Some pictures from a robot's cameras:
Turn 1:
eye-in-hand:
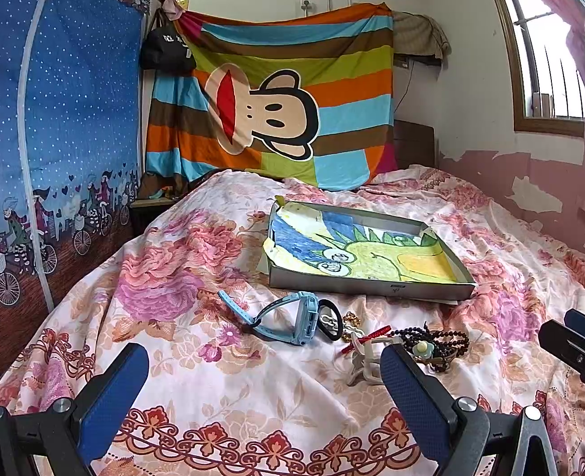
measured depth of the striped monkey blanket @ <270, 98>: 156.1 cm
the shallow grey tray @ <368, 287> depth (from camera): 36.5 cm
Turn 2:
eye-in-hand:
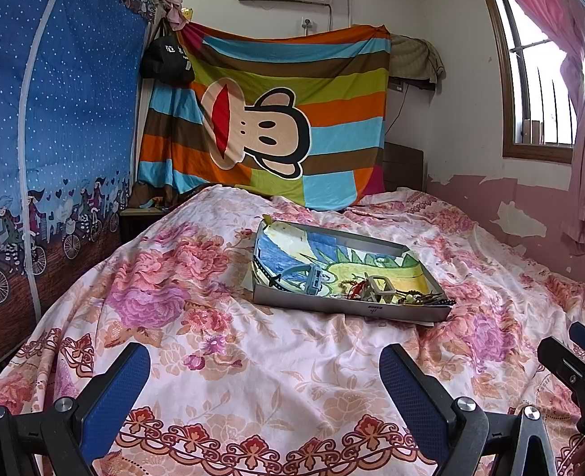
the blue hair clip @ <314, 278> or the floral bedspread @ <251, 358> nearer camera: the floral bedspread
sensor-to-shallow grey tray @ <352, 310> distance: 38.9 cm
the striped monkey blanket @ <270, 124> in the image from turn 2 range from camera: 161.8 cm
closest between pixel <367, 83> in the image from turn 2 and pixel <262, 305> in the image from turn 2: pixel <262, 305> in the image from turn 2
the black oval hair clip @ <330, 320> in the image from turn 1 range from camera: 31.3 cm
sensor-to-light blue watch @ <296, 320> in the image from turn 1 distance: 28.6 cm
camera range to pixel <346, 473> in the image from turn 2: 13.3 cm
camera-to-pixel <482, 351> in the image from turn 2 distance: 32.6 cm
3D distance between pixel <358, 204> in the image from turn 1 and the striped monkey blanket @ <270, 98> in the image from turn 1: 105.2 cm
